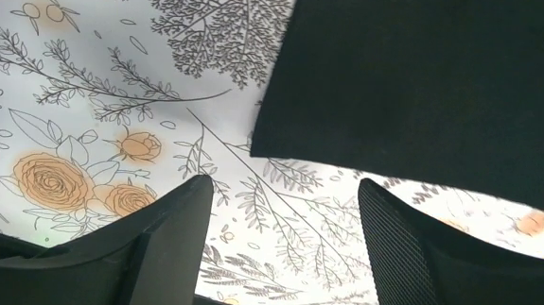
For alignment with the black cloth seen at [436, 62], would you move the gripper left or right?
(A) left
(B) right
(B) right

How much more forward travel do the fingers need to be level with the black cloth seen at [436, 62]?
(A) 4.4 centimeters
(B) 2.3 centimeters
(A) 4.4 centimeters

